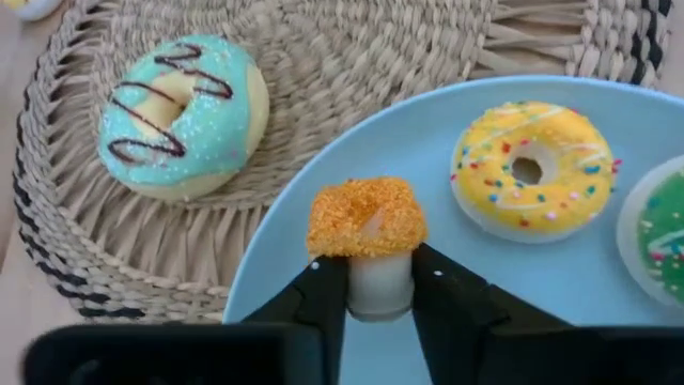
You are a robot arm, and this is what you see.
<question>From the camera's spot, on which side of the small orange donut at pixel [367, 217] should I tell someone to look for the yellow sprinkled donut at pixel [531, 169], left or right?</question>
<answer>Right</answer>
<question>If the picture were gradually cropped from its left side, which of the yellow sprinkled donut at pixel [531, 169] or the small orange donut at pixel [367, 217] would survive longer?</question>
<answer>The yellow sprinkled donut</answer>
